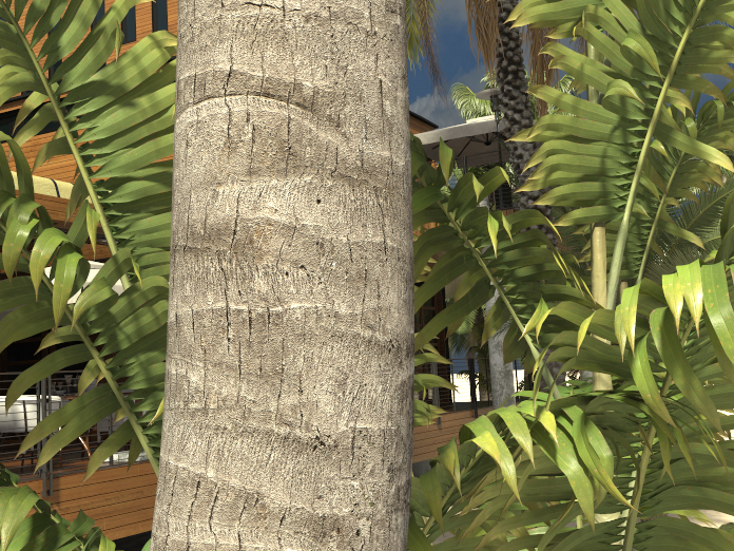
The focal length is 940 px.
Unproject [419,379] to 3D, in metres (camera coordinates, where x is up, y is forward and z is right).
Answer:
(-0.55, 4.97, 0.28)

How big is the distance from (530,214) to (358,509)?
166cm

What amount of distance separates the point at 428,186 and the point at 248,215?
5.26 feet

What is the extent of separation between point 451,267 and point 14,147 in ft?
4.97

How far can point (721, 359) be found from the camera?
188cm

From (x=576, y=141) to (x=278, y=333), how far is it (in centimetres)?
212

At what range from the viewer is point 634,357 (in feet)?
6.40

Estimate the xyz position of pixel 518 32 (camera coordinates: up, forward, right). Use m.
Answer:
(3.08, 11.72, 1.92)

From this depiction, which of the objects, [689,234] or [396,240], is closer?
[396,240]

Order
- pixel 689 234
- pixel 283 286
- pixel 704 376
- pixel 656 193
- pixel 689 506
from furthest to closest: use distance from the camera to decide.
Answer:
pixel 689 234 → pixel 656 193 → pixel 689 506 → pixel 704 376 → pixel 283 286

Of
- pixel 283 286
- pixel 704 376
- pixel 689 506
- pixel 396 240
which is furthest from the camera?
pixel 689 506

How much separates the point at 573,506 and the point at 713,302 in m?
1.02

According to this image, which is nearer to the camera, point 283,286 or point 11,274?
point 283,286

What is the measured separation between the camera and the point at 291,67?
1.42 metres

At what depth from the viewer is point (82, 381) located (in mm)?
3218

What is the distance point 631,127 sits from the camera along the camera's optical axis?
321 centimetres

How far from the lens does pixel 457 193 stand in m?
3.02

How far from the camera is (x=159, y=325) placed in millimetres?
2748

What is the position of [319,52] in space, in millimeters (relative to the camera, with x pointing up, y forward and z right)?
(341, 1429, -73)

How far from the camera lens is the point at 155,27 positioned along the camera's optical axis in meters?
29.4

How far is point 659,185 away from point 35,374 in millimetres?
2370

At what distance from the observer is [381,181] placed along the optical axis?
145 centimetres

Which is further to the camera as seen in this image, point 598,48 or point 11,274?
point 598,48
